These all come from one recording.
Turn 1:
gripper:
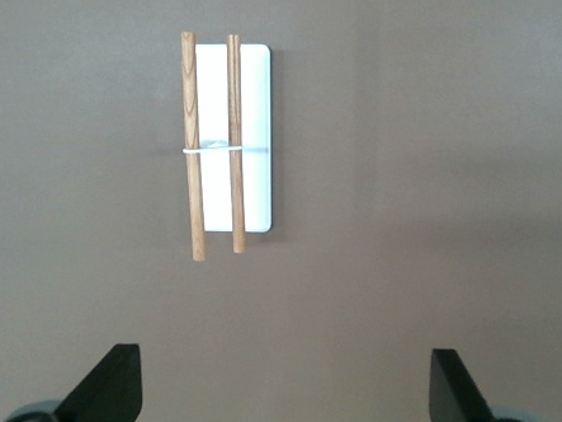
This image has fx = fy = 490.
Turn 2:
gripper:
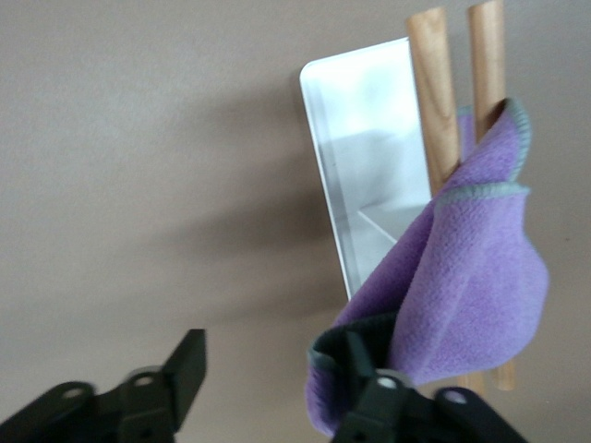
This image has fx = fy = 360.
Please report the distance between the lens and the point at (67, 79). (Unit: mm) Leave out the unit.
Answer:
242
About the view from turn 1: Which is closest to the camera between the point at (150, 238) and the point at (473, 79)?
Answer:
point at (473, 79)
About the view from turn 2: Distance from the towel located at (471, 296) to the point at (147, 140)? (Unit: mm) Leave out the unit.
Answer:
234
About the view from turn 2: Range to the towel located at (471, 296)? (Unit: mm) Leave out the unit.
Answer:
158
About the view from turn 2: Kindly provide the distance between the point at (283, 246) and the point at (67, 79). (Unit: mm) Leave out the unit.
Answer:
196
